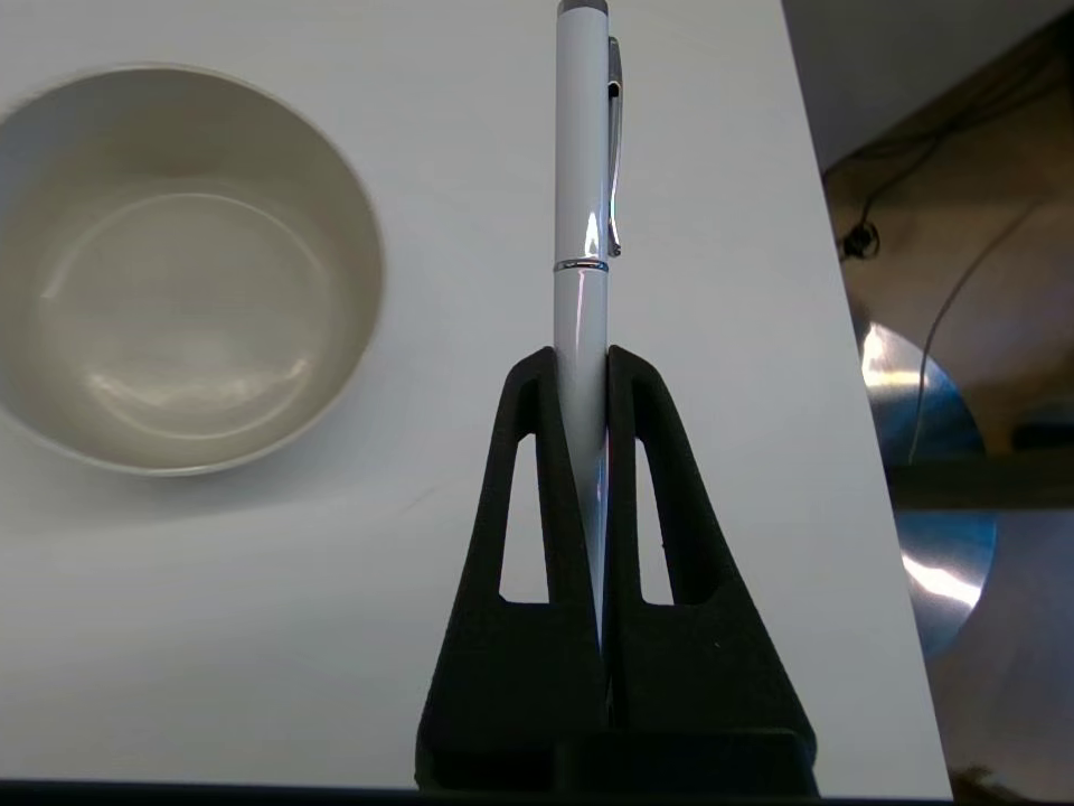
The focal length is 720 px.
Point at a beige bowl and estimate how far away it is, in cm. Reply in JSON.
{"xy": [160, 270], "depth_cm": 23.9}
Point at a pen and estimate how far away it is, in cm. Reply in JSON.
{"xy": [582, 169], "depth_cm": 13.1}
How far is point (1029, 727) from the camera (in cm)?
113.8
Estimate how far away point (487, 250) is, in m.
0.288
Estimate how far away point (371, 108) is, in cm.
28.5
